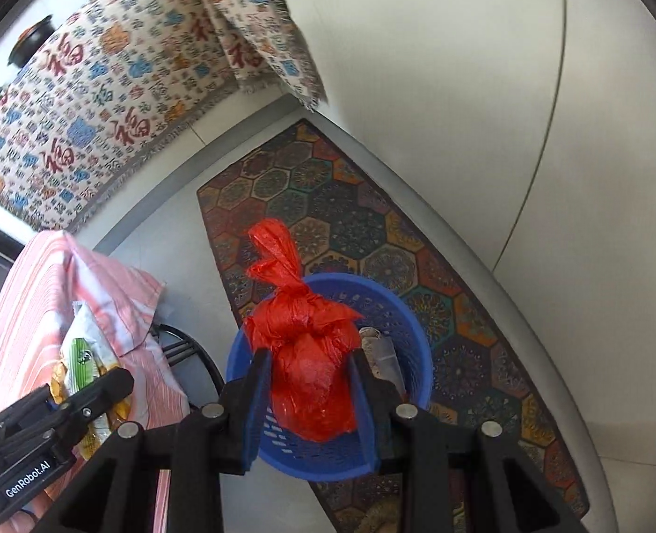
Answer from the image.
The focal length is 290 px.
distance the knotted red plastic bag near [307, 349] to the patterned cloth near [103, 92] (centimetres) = 87.0
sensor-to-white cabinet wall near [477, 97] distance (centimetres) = 22.5
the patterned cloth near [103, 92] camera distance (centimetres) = 49.0
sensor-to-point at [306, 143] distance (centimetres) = 82.3
